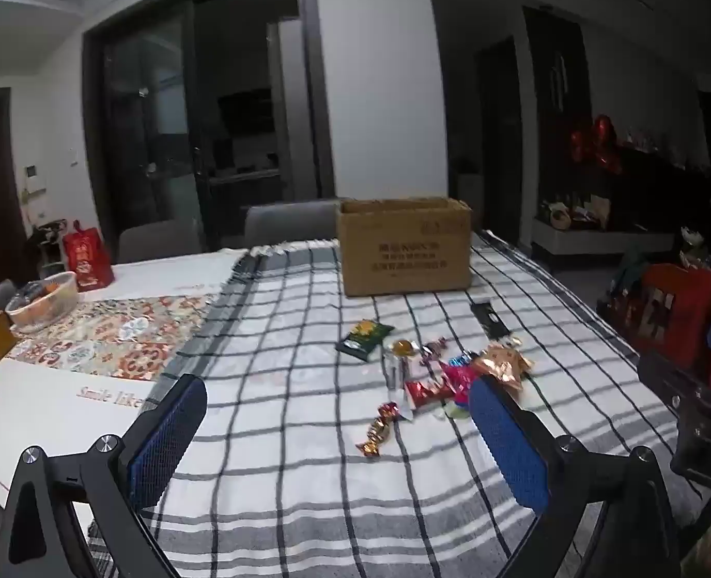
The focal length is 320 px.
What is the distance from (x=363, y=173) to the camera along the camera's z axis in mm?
1544

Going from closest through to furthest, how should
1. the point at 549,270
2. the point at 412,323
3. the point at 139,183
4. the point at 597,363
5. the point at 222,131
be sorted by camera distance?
1. the point at 597,363
2. the point at 412,323
3. the point at 139,183
4. the point at 549,270
5. the point at 222,131

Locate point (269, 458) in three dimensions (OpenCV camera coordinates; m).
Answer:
(-0.083, 0.170, 0.277)

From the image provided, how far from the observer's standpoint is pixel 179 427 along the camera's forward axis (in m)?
0.08

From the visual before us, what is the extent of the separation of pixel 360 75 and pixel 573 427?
1.61 m

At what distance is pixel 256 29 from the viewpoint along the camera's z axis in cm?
229.9

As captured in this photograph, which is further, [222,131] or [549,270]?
[222,131]

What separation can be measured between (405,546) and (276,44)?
2078mm

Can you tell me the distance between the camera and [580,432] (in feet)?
0.84

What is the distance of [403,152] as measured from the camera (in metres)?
1.50

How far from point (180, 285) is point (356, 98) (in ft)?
4.04

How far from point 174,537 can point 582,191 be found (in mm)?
3169

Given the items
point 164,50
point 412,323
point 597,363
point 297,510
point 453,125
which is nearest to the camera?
point 297,510

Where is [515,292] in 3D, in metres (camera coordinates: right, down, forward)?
(0.307, 0.007, 0.553)

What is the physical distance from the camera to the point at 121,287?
71.9cm

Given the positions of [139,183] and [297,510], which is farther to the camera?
[139,183]

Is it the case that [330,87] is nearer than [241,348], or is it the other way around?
[241,348]

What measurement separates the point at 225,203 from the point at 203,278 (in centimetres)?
305.3

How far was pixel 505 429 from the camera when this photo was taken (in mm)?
84

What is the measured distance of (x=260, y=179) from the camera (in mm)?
3267

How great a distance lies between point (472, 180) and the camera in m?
3.44

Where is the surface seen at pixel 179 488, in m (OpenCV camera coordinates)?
(-0.169, 0.197, 0.231)

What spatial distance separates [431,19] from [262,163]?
2.35m
